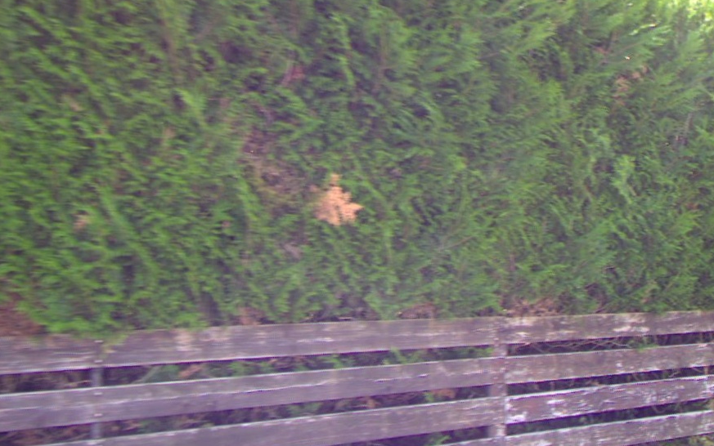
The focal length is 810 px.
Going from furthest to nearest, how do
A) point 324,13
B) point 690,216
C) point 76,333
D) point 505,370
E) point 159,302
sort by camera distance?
point 690,216
point 505,370
point 324,13
point 159,302
point 76,333

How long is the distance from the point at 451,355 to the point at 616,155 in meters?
1.43

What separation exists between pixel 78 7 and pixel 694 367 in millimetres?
4435

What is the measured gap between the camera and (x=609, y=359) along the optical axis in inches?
186

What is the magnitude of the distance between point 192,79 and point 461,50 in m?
1.27

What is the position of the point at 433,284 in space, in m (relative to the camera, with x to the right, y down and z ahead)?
(0.37, 0.29, 3.98)

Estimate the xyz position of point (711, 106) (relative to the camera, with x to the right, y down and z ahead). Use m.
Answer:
(2.04, -0.64, 4.73)

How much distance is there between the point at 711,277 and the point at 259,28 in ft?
10.9

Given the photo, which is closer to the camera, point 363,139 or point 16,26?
point 16,26

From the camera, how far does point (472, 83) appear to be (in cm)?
393

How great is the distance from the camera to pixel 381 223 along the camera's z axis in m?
3.76

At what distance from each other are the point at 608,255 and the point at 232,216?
2.28 m

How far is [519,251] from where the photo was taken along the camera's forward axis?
4285 mm

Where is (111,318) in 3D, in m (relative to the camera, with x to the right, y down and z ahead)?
(-0.97, 0.36, 3.14)

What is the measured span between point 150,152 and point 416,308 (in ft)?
5.01

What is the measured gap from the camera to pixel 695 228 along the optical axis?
4818 mm

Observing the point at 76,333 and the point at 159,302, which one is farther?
the point at 159,302

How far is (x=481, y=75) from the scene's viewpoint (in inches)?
153

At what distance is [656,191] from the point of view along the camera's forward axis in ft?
15.2

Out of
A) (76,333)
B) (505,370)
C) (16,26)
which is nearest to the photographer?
(16,26)

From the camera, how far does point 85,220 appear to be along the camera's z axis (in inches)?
119

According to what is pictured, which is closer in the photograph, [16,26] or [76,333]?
[16,26]

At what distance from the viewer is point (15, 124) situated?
2.90 m
